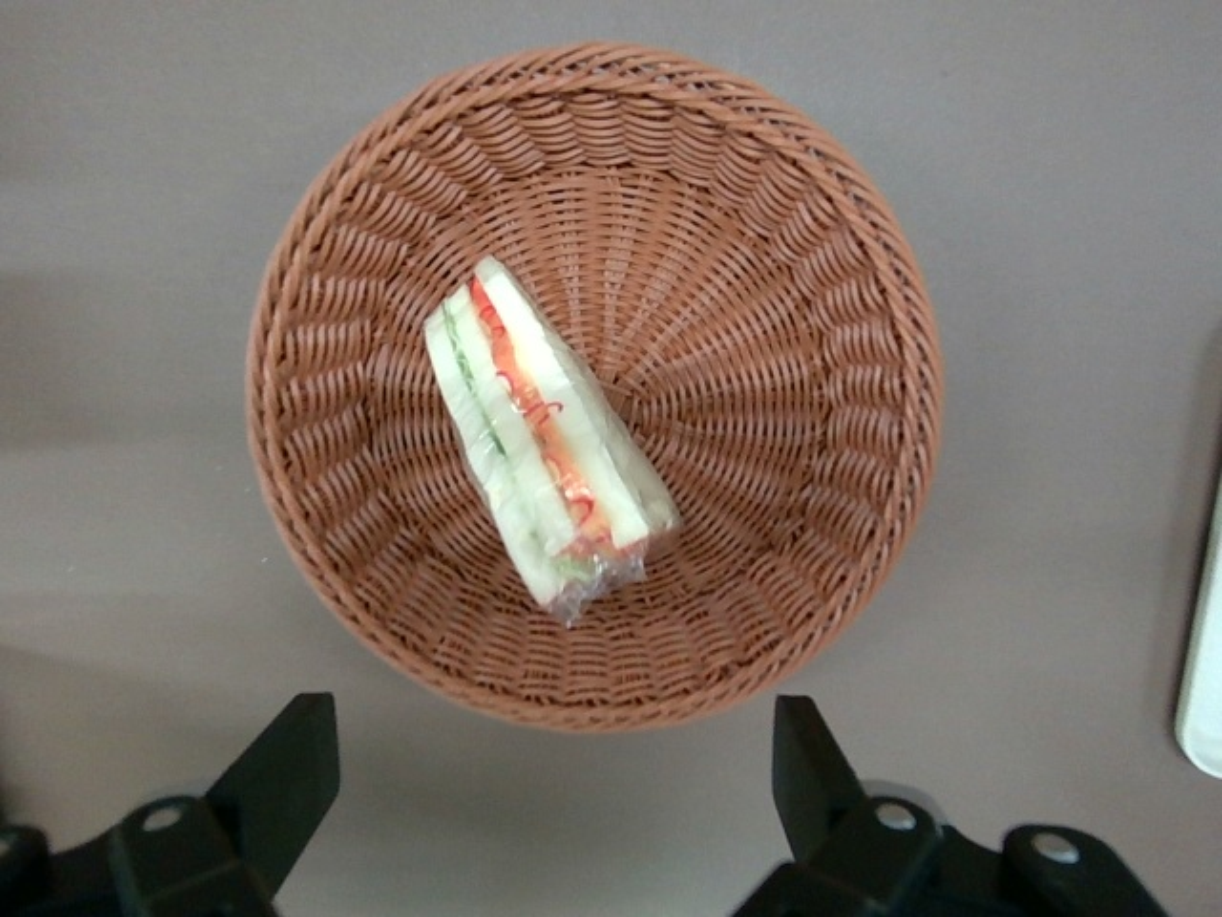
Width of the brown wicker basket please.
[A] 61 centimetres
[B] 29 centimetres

B

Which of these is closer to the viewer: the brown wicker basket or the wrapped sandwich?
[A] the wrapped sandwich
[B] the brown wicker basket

A

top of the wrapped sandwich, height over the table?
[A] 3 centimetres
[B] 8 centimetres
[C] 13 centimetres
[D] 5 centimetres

C

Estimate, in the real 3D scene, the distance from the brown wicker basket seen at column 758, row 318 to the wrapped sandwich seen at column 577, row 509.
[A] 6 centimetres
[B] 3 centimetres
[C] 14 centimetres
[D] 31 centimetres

C

